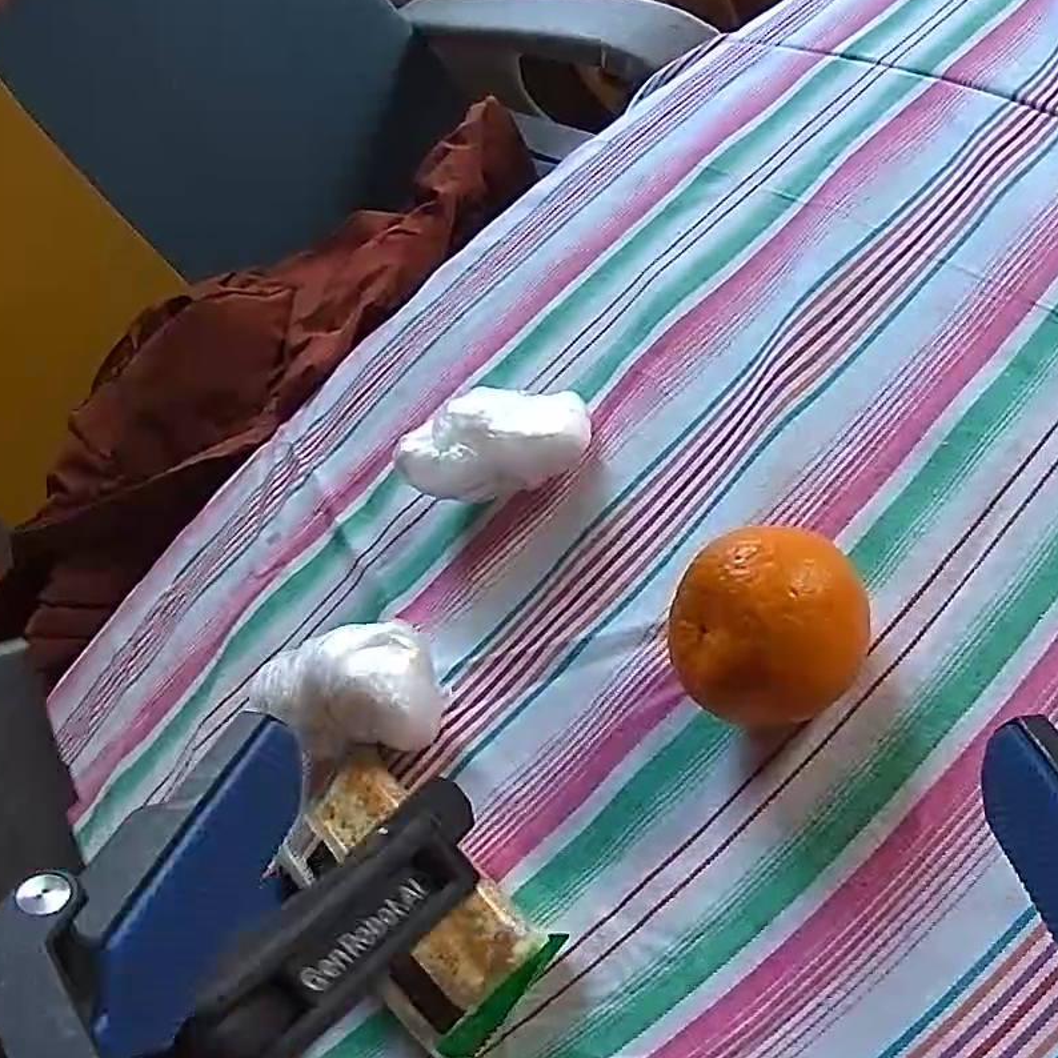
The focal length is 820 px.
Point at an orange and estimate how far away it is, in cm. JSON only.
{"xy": [773, 625], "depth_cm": 17.9}
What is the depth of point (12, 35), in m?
0.598
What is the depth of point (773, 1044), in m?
0.160
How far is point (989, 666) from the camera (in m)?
0.191
